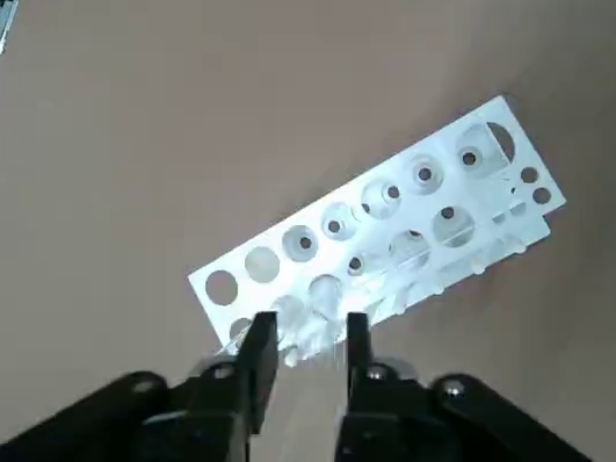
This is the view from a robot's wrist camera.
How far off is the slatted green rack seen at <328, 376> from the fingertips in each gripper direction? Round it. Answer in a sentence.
I can't tell, because I don't see any slatted green rack.
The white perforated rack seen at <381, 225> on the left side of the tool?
Nope.
